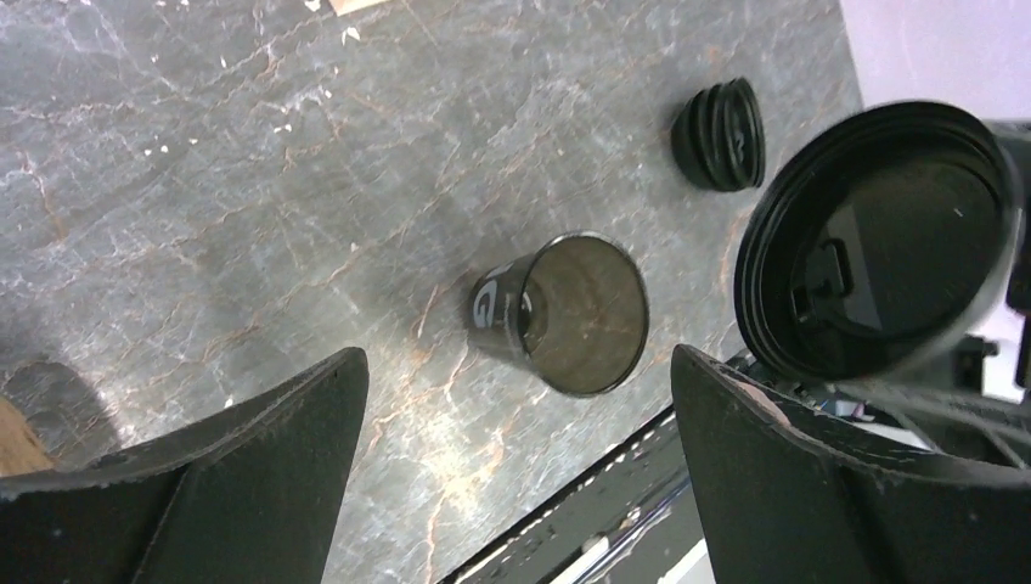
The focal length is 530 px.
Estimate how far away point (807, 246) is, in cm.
16.6
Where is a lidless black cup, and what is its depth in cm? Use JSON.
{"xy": [559, 303], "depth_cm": 35.6}
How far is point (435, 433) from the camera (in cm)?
33.2
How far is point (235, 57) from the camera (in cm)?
27.9
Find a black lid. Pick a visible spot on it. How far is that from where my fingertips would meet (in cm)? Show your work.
Where the fingertips would meet: at (516, 359), depth ≈ 14.9 cm
Black lid: at (878, 243), depth ≈ 15.4 cm
Ahead = object depth - fingertip depth = 15.4 - 14.9 = 0.5 cm
Right of the fingertips ≈ 10.7 cm
Down from the fingertips ≈ -3.3 cm
Total distance = sqrt(ahead^2 + right^2 + down^2) = sqrt(0.5^2 + 10.7^2 + (-3.3)^2) = 11.2 cm
